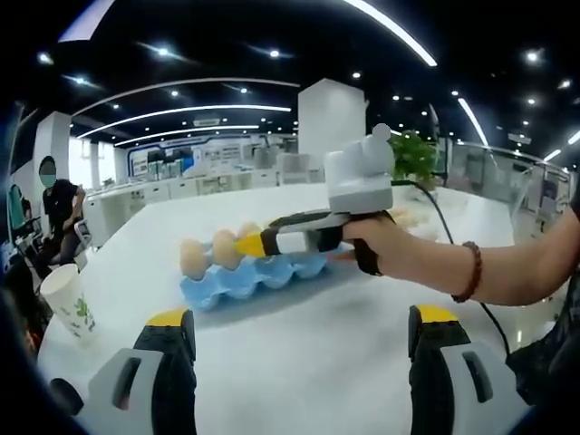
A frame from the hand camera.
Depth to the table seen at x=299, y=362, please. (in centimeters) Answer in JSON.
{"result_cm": 14}
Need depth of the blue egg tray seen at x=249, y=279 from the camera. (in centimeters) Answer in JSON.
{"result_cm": 22}
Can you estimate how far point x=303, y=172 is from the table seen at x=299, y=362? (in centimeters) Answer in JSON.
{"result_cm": 318}
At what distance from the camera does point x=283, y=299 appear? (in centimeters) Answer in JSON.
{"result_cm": 22}
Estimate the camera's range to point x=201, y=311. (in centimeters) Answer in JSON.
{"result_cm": 19}
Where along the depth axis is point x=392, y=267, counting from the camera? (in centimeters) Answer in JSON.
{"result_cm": 18}
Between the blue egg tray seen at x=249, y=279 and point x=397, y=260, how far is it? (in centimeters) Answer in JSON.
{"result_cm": 17}
